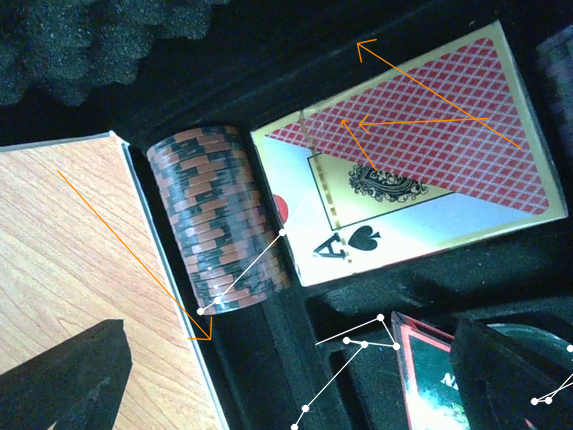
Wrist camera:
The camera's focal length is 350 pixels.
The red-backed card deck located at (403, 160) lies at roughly twelve centimetres from the camera.
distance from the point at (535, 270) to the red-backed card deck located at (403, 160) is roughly seven centimetres
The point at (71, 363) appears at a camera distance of seven centimetres.
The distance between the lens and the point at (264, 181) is fourteen centimetres.
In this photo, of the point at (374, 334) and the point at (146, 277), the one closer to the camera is the point at (374, 334).
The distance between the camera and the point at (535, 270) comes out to thirteen centimetres.
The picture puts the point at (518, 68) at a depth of eleven centimetres.
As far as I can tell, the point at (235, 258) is thirteen centimetres from the camera.
